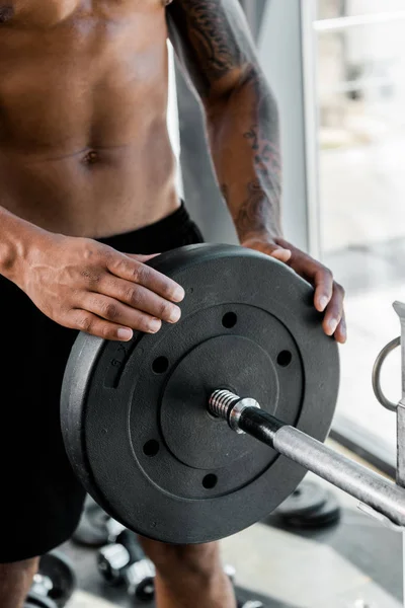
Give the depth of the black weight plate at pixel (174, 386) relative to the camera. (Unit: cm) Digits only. 148.3
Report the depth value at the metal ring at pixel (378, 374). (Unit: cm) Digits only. 142.6
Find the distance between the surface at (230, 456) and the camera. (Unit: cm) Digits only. 154.3
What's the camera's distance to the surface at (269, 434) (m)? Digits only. 1.412
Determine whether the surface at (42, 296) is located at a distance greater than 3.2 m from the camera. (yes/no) No.
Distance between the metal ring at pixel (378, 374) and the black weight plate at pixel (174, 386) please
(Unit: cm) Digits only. 23.2
